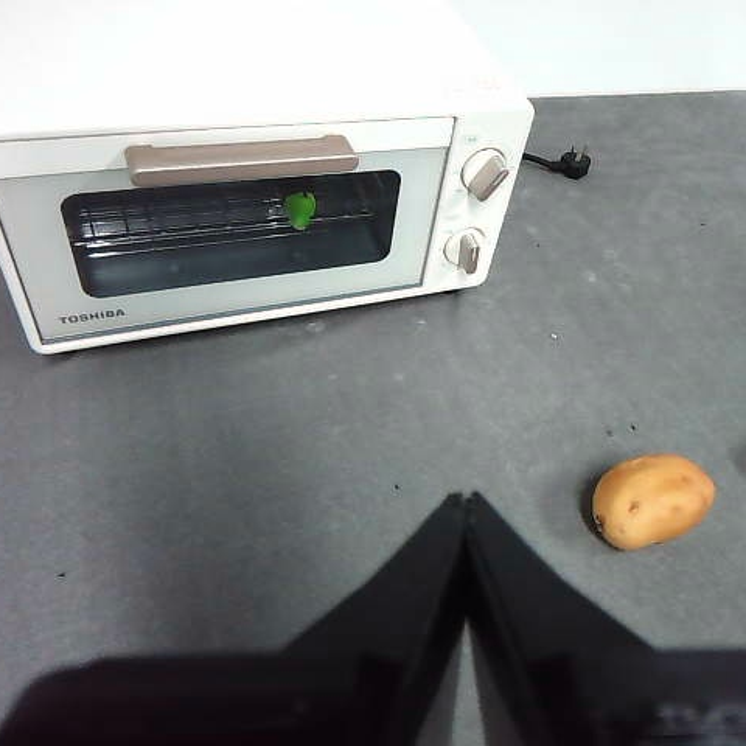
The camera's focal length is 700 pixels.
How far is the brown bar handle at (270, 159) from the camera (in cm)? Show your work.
Actual size: about 13.0 cm
Opposite edges: (128, 166), (355, 155)
Size in the image = sqrt((355 - 128)^2 + (166 - 155)^2) = 227 px
Distance = focal length * actual size / size in the image = 700 * 13.0 / 227 = 40.1 cm
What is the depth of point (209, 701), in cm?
5.3
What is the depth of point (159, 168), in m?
0.399
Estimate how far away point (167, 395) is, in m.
0.532
